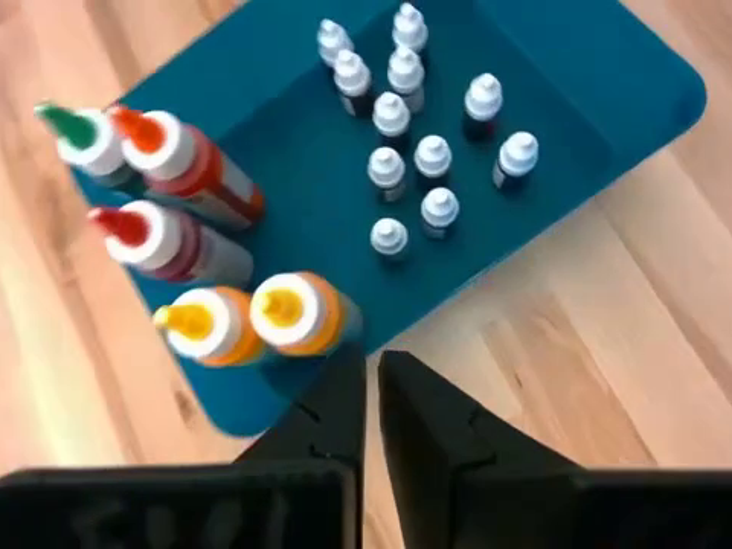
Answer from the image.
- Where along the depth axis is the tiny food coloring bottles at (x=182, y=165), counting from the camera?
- approx. 21.2 centimeters
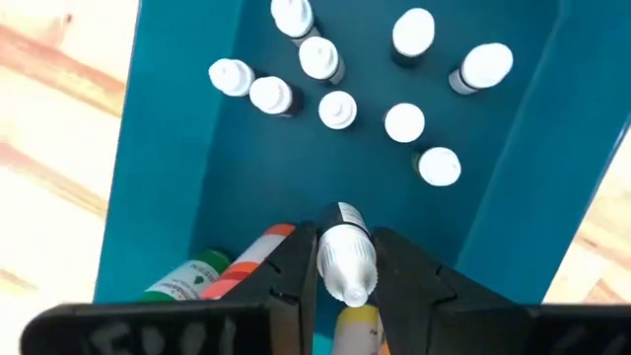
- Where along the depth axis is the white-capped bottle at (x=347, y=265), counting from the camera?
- approx. 8.4 centimeters
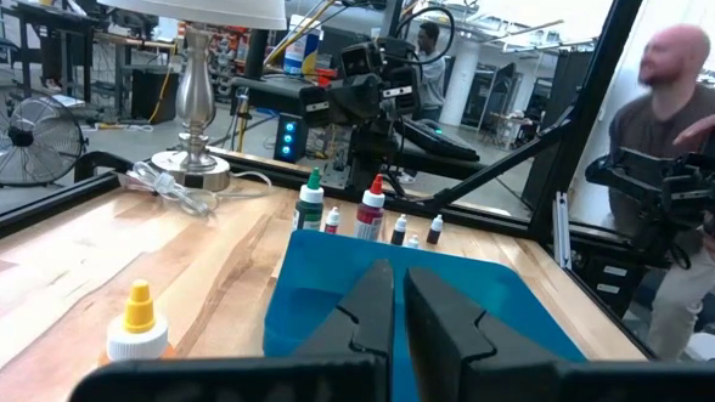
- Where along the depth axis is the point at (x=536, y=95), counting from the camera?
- approx. 403.0 centimeters
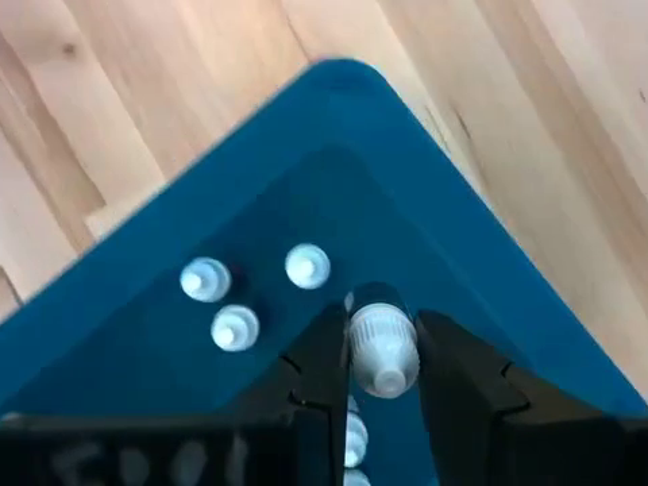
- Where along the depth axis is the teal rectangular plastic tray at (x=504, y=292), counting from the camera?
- approx. 21.0 centimeters
